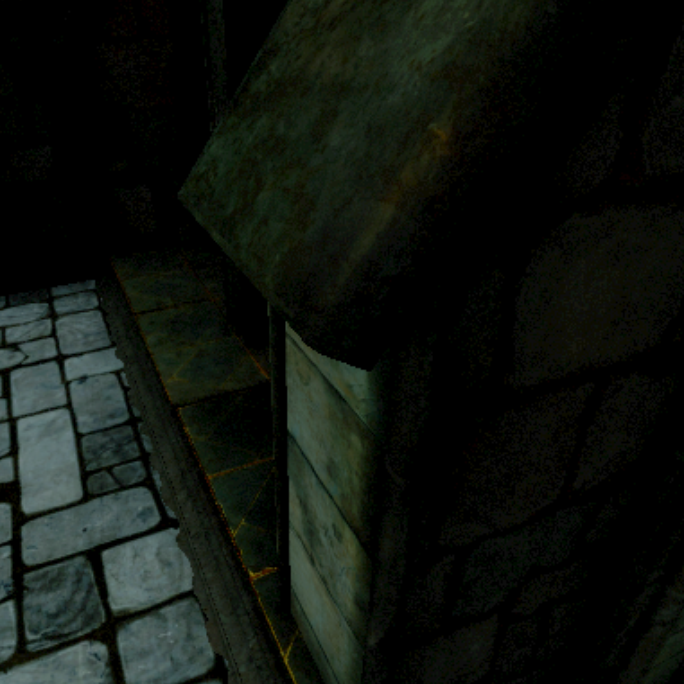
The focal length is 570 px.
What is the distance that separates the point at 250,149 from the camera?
144 cm

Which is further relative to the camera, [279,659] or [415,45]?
[279,659]

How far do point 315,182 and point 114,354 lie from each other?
4.71 m

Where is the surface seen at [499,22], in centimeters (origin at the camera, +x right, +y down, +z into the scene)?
(24, -50, 96)

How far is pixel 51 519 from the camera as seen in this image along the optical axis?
359cm

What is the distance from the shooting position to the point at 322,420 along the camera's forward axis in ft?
6.20

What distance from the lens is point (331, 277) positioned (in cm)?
103

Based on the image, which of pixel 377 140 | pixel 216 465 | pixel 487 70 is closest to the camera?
pixel 487 70

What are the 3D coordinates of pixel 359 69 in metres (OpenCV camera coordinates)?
(0.03, -0.56, 1.20)

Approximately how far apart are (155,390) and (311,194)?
3855 mm

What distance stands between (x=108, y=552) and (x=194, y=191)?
8.95 ft

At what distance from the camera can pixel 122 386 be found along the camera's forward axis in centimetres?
488

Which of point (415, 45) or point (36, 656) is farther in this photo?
point (36, 656)

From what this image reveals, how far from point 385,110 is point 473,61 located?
179mm

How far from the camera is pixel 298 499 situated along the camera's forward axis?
7.62 feet

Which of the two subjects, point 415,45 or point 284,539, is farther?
point 284,539

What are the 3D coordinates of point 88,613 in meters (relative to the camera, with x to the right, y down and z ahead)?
(-1.44, 1.54, 3.07)

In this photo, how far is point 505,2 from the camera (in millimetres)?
965

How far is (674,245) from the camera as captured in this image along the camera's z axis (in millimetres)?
1522

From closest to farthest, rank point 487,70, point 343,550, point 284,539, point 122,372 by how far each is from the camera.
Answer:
point 487,70
point 343,550
point 284,539
point 122,372

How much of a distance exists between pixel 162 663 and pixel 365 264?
2.78m

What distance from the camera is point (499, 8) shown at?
0.97 m

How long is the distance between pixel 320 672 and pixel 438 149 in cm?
248
